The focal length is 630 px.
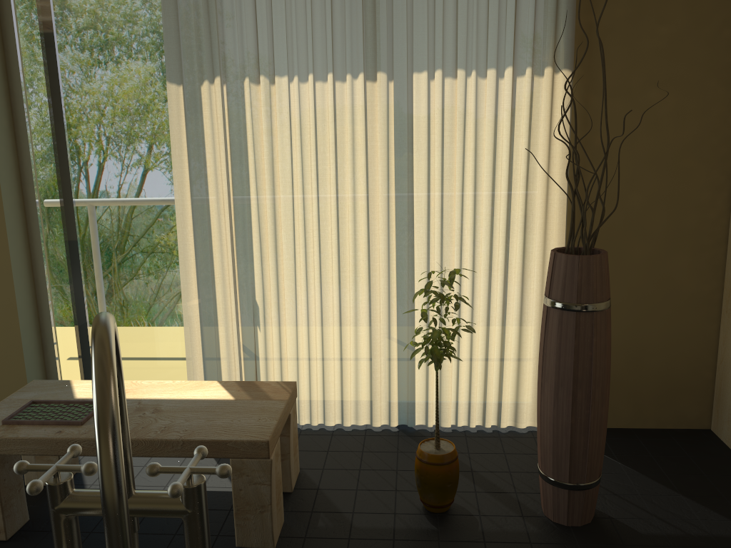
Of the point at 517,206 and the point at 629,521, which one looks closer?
the point at 629,521

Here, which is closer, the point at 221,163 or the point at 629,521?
the point at 629,521

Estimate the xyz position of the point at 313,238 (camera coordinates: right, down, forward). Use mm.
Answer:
(-236, -116, 2853)

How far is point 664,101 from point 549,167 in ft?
1.78

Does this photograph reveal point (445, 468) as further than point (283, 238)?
No

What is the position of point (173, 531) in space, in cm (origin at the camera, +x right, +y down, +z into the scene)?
(-68, 96, 226)

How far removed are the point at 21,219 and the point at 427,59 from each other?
2.10m

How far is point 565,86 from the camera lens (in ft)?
6.82

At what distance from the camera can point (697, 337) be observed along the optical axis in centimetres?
286

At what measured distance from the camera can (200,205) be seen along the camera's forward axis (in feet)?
9.40

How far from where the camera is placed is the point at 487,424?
296 centimetres

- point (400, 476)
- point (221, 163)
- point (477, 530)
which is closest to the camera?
point (477, 530)

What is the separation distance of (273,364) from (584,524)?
1.49 metres

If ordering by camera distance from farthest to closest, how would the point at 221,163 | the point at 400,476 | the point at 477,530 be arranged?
the point at 221,163 → the point at 400,476 → the point at 477,530

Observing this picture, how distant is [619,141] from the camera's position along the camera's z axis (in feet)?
8.90

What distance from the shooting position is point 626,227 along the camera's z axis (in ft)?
9.14

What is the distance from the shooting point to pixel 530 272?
110 inches

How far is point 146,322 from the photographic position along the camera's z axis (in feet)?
10.6

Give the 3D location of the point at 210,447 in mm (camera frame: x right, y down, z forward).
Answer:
(-511, 606, 2091)

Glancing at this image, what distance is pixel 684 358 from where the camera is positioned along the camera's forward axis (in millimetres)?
2881

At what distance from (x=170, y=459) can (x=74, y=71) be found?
185 centimetres

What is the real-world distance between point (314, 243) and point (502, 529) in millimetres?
1408

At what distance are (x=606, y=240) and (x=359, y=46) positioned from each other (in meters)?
1.37
